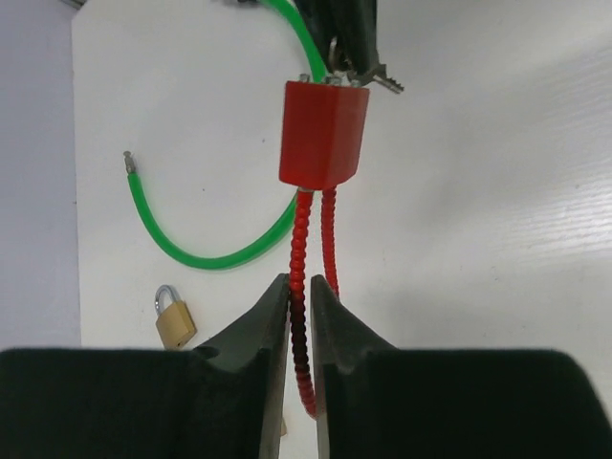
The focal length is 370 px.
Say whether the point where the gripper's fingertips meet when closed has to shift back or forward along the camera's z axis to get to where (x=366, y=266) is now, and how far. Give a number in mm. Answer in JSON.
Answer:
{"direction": "forward", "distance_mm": 130}

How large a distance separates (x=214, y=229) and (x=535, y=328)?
0.954ft

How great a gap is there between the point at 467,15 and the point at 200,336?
36.4 centimetres

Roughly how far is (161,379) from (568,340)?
0.779 feet

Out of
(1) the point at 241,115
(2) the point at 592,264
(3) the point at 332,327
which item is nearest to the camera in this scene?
(3) the point at 332,327

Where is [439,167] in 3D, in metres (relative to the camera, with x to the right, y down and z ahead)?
(0.088, -0.045, 0.250)

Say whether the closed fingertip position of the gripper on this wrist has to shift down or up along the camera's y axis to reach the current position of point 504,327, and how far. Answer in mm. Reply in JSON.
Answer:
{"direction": "down", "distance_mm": 38}

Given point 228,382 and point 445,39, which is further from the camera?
point 445,39

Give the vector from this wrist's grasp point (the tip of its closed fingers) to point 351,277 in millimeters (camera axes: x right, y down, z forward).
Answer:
(37, 14, 137)

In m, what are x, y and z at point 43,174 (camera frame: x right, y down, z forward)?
(-0.399, -0.091, 0.553)

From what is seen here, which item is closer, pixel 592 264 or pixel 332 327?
pixel 332 327

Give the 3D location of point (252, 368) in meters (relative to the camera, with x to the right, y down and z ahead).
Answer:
(-0.009, 0.022, 0.061)

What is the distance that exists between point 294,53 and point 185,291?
267 millimetres

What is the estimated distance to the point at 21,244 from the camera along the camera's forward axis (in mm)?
514

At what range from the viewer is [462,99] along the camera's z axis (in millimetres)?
244

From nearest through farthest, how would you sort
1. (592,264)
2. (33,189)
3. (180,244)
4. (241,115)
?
(592,264) < (241,115) < (180,244) < (33,189)

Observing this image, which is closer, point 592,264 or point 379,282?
point 592,264

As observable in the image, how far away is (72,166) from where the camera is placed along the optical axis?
1.927ft

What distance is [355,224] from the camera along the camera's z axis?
28.7cm

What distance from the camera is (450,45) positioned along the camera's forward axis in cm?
24.9

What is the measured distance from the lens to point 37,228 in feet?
1.747

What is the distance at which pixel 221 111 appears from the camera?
15.20 inches

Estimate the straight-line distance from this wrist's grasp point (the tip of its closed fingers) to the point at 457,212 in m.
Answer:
0.142

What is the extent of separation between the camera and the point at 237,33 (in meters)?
0.376

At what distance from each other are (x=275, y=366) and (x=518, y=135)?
210 mm

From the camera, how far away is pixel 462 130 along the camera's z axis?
0.243 m

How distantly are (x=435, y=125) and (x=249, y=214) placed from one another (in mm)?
184
